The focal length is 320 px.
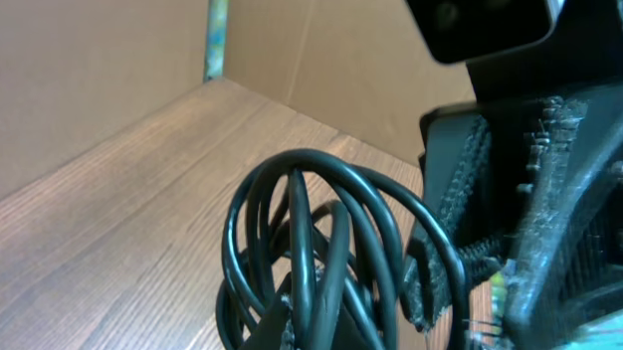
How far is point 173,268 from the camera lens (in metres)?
0.492

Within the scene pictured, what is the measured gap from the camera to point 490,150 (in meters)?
0.120

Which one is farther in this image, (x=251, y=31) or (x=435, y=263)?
(x=251, y=31)

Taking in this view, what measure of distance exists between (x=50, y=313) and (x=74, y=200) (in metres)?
0.189

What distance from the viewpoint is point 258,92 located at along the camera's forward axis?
2.949 ft

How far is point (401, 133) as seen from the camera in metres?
0.796

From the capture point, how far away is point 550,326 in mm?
69

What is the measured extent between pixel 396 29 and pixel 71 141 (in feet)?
2.150

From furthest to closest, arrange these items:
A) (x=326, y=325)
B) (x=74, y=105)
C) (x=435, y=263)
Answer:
1. (x=74, y=105)
2. (x=435, y=263)
3. (x=326, y=325)

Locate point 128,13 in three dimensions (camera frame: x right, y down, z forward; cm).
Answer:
(-31.6, -28.0, 55.7)

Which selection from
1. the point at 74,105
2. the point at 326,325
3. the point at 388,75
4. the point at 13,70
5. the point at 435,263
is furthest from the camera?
the point at 388,75

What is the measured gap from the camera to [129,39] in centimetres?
58.3

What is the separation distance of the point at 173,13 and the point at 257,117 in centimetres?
28.4

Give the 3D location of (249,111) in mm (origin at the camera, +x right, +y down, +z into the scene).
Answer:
(-158, -161, 827)

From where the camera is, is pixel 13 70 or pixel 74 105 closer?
pixel 13 70

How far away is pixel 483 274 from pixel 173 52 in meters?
0.762

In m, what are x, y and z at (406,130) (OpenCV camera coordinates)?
(0.232, -0.108, 0.788)

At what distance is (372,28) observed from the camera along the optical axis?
684mm

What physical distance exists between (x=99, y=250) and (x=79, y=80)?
27.9 centimetres

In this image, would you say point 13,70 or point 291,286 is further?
point 13,70

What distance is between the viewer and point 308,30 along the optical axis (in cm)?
74.3

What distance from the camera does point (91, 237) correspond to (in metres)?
0.494
